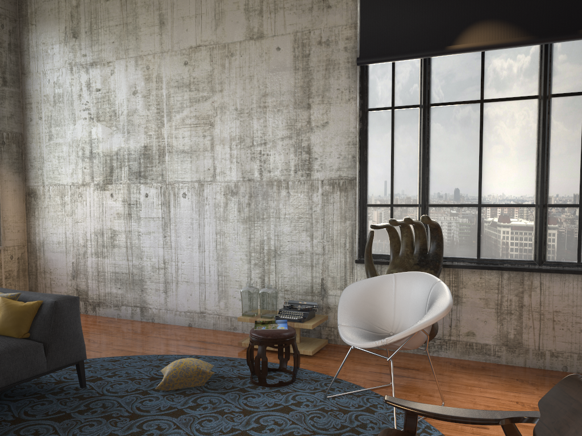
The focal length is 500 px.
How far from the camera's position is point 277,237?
5912mm

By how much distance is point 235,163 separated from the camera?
20.0 feet

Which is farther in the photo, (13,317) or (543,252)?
(543,252)

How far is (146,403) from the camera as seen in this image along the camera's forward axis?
159 inches

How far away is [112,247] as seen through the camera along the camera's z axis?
6.95 meters

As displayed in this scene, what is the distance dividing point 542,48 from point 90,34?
18.5 ft

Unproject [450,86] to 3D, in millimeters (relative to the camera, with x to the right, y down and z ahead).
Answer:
(1622, -1504, 5125)

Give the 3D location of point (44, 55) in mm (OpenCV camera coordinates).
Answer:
(-3562, -2575, 7266)

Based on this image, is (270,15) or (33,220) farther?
(33,220)

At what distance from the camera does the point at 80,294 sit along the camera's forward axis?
286 inches

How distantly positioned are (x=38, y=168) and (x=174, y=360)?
4113mm

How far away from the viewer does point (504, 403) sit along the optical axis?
159 inches

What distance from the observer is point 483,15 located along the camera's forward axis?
4.85 m

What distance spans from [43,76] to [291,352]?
5.42 m

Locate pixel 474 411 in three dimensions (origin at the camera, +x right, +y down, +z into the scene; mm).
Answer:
(943, 910, 2585)

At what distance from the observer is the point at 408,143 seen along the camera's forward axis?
5333 mm

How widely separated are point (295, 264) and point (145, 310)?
2.32 meters

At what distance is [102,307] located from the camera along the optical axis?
7.10 meters

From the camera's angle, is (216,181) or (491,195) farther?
(216,181)

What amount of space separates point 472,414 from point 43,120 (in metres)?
7.08

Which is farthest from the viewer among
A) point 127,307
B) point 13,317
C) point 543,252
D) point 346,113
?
point 127,307

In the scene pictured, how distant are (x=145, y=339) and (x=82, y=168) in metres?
2.75

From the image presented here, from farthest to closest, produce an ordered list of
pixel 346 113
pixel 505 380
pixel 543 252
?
pixel 346 113 > pixel 543 252 > pixel 505 380
